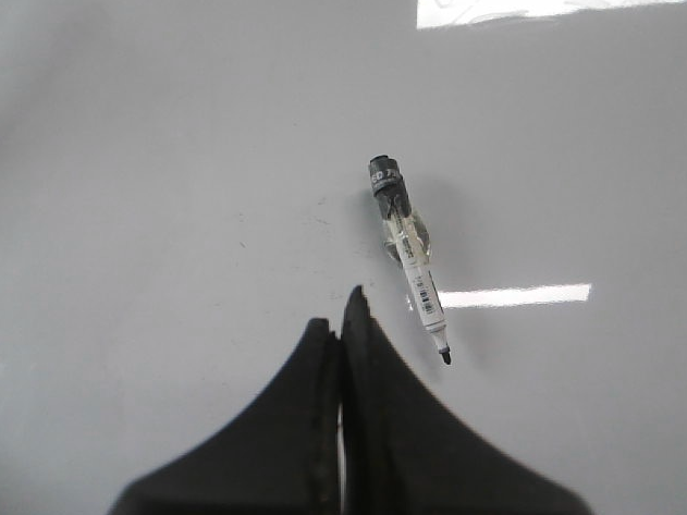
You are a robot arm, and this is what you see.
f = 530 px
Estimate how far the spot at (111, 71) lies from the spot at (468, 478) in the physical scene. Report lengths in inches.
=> 16.3 in.
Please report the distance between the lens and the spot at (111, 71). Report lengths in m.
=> 0.394 m.
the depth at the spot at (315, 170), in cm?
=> 37.2 cm.
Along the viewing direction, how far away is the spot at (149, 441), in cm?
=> 35.0 cm.
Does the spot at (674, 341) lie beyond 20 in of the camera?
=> No.
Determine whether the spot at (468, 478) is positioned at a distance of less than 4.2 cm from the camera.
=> No.
